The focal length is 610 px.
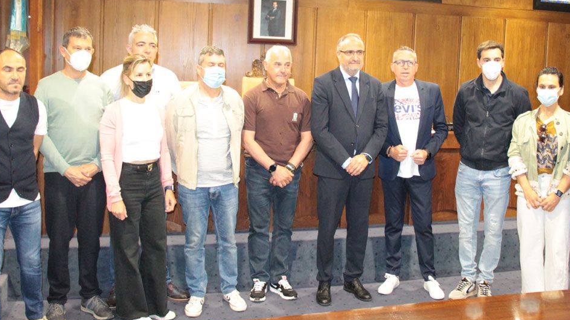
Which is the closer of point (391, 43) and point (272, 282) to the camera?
point (272, 282)

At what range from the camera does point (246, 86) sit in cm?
612

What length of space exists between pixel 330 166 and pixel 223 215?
68 cm

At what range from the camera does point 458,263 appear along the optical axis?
14.0 feet

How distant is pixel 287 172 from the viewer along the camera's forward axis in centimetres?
350

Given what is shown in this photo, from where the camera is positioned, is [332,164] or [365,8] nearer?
[332,164]

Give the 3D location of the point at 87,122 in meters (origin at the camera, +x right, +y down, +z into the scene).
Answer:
(-1.02, -0.19, 3.17)

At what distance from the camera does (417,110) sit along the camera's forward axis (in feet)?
12.2

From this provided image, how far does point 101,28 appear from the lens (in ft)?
20.9

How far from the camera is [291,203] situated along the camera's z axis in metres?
3.67

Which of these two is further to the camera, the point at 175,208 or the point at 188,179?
the point at 175,208

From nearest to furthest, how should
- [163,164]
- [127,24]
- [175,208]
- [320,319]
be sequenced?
1. [320,319]
2. [163,164]
3. [175,208]
4. [127,24]

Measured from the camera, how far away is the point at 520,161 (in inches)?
129

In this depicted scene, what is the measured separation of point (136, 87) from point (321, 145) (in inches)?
43.0

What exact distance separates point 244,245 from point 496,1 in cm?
479

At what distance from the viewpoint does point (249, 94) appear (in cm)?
356

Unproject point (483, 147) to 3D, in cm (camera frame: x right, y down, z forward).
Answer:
(116, -7, 348)

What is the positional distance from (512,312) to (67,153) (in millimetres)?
2314

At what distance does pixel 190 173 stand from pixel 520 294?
6.35 ft

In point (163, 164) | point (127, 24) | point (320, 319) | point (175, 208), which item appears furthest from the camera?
point (127, 24)

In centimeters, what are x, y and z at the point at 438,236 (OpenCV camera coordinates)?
(109, 54, 423)

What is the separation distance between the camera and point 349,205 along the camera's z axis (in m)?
3.64

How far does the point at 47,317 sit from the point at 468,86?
271cm
